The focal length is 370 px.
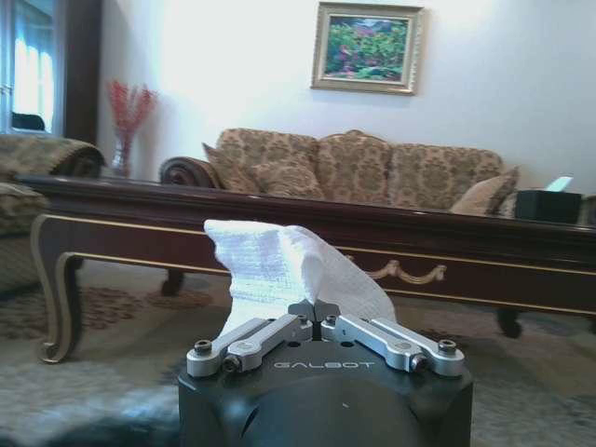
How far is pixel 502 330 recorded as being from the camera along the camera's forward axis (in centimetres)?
156.8

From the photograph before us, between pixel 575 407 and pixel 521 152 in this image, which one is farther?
pixel 521 152

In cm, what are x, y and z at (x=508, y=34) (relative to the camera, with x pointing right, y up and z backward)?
(160.5, 142.8, -269.8)

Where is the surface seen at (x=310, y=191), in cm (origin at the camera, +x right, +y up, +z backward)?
(11.1, 22.9, -241.1)

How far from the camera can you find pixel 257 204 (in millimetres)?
862

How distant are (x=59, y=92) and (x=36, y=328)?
2.164 m

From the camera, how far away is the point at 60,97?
267.2 cm

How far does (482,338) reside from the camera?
4.888 ft

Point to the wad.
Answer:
[279,264]

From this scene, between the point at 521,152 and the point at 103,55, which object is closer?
the point at 521,152

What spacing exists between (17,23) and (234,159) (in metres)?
1.918

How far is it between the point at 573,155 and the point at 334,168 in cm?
180.0

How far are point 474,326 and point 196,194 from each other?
4.591 ft

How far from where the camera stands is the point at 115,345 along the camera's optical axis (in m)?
1.139

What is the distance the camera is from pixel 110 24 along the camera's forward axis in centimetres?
300.9

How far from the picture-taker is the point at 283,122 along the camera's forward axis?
9.639 ft

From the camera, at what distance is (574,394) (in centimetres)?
108.4

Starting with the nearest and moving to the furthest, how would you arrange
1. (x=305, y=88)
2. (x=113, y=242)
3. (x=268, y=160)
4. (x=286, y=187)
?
(x=113, y=242), (x=286, y=187), (x=268, y=160), (x=305, y=88)
